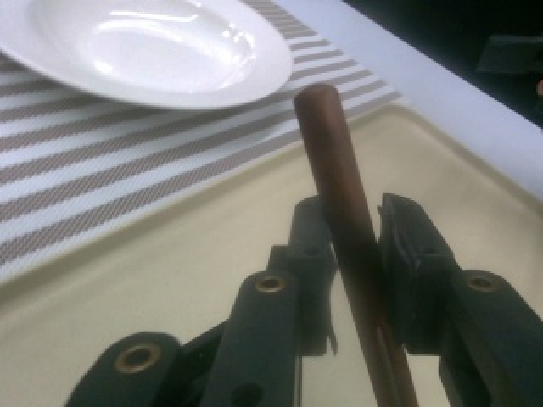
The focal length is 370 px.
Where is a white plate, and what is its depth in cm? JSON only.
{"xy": [180, 55], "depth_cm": 30.7}
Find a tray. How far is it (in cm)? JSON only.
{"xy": [153, 278], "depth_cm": 17.5}
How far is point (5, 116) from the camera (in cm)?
21.0
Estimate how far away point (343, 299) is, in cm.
20.5
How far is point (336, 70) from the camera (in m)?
0.403
